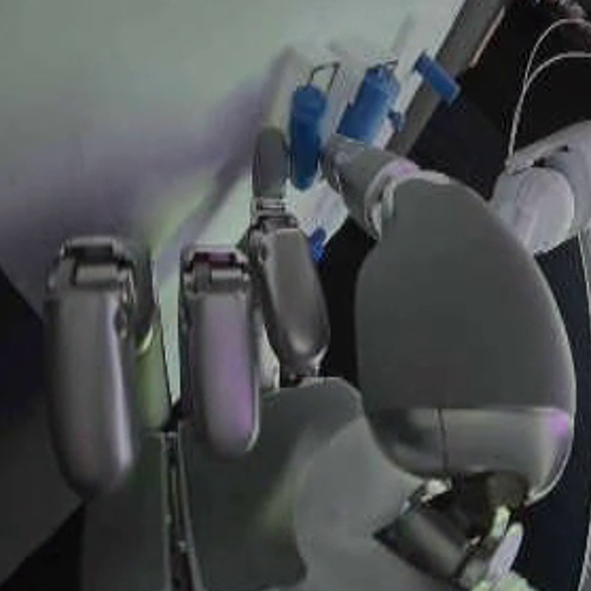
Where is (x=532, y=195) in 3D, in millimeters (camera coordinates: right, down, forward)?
(269, -77, 243)

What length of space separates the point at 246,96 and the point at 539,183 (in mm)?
335

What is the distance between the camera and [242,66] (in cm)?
8.4

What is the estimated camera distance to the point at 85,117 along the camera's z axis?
0.181ft

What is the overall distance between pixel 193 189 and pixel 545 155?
393mm

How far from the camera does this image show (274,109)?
0.114 metres

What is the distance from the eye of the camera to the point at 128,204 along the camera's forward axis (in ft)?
0.283

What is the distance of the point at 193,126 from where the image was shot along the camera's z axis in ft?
0.284

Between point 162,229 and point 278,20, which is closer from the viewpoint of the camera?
point 278,20

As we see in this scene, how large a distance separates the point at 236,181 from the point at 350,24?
8.3 cm

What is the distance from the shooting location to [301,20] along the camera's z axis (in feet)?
0.280

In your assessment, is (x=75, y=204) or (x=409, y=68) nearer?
(x=75, y=204)

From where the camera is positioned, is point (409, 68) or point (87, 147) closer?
point (87, 147)

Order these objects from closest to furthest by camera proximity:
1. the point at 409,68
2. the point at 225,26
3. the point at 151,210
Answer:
the point at 225,26, the point at 151,210, the point at 409,68

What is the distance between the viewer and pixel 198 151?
0.317ft

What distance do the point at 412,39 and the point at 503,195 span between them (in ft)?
0.691

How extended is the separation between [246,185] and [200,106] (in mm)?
59

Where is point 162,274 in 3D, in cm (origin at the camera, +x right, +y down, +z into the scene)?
(-6.5, -0.6, 13.2)

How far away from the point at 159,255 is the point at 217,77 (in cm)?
6.9

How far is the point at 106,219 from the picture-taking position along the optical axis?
0.082 meters

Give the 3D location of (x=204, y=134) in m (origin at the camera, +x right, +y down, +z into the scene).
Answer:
(-0.034, -0.045, 0.093)

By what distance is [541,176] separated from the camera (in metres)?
0.240

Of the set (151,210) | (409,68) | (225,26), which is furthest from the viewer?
(409,68)
